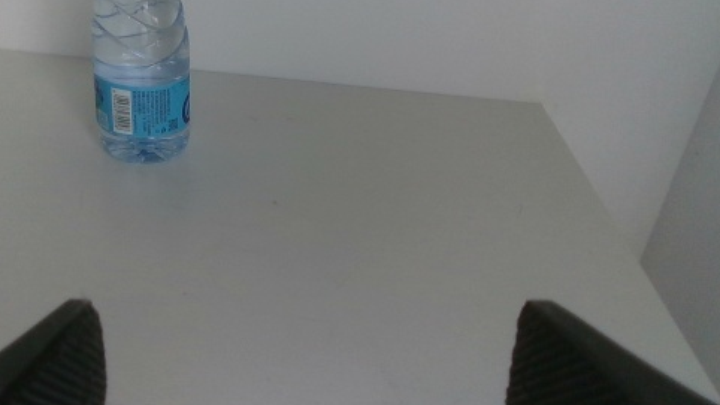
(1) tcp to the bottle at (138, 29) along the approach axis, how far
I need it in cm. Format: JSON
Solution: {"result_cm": 35.1}
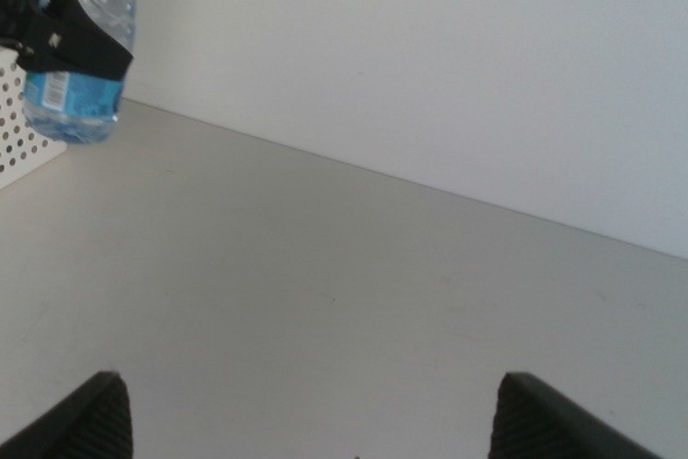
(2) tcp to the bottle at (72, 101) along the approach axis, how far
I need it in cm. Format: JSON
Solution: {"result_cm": 31.1}
